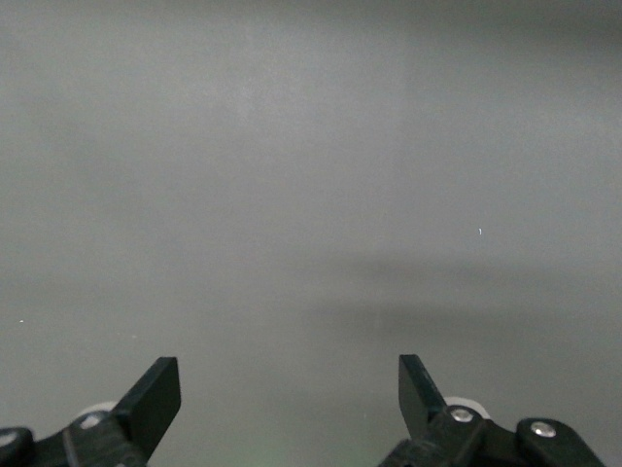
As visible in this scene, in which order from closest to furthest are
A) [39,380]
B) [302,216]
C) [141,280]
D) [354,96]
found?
[354,96], [302,216], [141,280], [39,380]

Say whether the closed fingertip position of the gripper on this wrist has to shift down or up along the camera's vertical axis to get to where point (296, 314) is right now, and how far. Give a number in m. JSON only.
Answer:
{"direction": "down", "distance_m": 0.053}

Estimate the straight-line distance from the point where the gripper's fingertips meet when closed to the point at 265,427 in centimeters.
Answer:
50.7

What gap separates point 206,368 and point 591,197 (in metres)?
0.607

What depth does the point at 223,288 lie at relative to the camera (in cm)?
56.4

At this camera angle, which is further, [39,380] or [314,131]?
[39,380]

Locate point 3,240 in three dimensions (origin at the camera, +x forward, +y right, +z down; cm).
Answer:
(57.7, -48.0, 0.5)

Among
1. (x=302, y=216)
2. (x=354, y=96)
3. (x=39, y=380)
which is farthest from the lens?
(x=39, y=380)

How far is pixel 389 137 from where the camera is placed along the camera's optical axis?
505 mm

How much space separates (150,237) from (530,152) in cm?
54.5

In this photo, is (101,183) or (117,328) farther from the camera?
(117,328)

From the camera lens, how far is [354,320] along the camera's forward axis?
0.558 metres

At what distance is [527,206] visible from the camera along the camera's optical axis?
20.01 inches

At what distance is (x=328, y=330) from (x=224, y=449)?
0.907ft

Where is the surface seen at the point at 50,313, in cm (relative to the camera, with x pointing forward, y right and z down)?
(59.5, -42.1, 12.1)

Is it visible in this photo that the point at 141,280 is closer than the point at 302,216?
No

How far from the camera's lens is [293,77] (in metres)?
0.499

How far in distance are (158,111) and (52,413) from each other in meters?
0.535

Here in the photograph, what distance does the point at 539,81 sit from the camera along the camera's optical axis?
1.566 feet

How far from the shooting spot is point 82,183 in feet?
1.804

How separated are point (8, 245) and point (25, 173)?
0.391 ft

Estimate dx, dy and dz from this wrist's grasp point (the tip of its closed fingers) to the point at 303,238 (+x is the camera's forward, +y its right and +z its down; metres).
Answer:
(0.376, -0.004, -0.061)

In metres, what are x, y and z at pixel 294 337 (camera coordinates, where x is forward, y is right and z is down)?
(0.570, -0.029, 0.150)

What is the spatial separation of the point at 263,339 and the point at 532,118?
48.3 centimetres

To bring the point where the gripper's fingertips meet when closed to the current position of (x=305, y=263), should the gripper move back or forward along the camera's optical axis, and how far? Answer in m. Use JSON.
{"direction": "forward", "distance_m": 0.382}

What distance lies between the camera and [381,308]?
1.807 ft

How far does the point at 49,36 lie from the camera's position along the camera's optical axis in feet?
1.687
